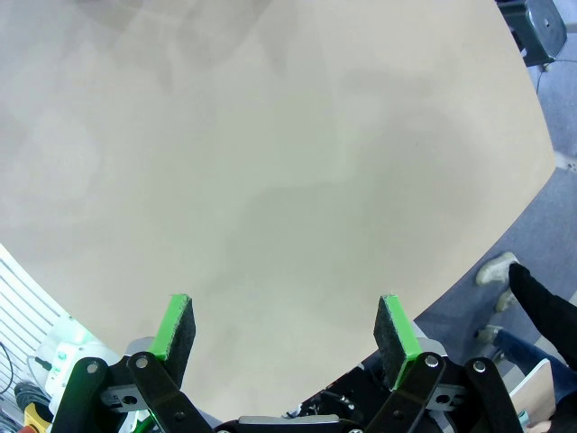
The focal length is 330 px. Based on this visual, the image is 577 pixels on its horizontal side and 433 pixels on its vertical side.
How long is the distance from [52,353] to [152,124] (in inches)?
17.57

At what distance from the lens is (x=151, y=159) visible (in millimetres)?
253

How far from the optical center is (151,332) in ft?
1.001

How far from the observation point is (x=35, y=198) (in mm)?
238

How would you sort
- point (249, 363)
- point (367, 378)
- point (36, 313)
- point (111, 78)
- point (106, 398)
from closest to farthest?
point (106, 398), point (111, 78), point (249, 363), point (36, 313), point (367, 378)

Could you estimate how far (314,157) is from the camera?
281 millimetres

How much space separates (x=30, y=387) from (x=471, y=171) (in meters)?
0.814

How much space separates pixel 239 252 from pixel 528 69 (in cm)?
169.0

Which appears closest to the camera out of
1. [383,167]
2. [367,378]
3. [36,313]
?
[383,167]

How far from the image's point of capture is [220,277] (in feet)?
0.985

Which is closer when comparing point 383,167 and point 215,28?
point 215,28

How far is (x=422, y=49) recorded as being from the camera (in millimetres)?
267

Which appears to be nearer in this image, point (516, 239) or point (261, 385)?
point (261, 385)

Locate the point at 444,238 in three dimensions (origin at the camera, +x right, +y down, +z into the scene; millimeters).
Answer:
(176, 17, 340)

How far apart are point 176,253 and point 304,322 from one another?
15.1 centimetres

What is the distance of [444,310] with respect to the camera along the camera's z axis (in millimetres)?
1540

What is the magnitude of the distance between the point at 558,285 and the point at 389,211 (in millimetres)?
2421

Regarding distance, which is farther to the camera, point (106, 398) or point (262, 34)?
point (262, 34)

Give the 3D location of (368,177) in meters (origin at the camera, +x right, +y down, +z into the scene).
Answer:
(0.074, -0.043, 0.298)

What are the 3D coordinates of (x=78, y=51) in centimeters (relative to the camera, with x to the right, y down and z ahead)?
(-17.9, -14.6, 20.8)

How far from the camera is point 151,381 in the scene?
78 millimetres

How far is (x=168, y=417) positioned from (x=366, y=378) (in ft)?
5.438

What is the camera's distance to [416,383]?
0.078 meters
